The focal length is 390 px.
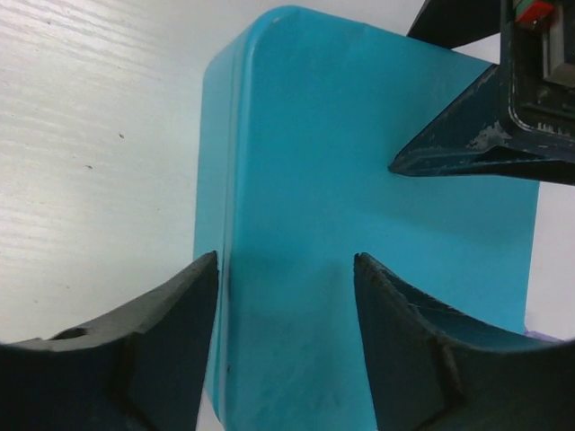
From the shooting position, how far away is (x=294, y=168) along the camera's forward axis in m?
0.16

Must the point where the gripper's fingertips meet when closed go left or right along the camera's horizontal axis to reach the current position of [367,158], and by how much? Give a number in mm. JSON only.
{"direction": "right", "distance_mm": 36}

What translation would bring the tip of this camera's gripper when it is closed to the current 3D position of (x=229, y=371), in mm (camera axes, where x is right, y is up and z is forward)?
(-22, -45, 4)

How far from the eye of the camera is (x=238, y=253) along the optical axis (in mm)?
149

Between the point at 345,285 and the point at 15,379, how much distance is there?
0.14 meters

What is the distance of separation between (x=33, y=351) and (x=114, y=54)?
0.561ft

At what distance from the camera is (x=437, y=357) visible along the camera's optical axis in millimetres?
66

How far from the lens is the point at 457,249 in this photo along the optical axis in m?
0.20

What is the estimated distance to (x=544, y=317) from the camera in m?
0.35

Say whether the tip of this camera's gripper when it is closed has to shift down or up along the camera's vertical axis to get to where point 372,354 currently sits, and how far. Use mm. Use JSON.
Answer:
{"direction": "down", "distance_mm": 25}

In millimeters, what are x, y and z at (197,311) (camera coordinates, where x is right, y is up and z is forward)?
(-26, -27, 111)

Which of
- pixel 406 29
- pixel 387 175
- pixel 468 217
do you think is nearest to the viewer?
pixel 387 175

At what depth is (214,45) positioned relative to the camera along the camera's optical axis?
0.646 feet

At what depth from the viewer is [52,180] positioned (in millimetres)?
174

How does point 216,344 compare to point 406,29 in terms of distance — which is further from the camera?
point 406,29

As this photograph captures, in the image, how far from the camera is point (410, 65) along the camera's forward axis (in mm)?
173

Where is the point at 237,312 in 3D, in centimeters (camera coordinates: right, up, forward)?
(-1.9, -3.8, 15.1)

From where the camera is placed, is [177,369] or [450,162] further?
[450,162]

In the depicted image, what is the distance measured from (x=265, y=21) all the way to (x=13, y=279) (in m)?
0.16

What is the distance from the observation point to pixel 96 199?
0.18 meters

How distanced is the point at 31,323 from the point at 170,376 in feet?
0.43

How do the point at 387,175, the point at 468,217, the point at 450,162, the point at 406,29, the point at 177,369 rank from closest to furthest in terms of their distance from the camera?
the point at 177,369 → the point at 450,162 → the point at 387,175 → the point at 468,217 → the point at 406,29

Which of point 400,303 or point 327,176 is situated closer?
point 400,303

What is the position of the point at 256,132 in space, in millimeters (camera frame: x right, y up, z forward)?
(-12, 32, 148)

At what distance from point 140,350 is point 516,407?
5.9 centimetres

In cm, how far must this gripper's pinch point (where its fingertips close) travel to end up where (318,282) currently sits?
2.4

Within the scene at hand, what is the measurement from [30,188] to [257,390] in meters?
0.13
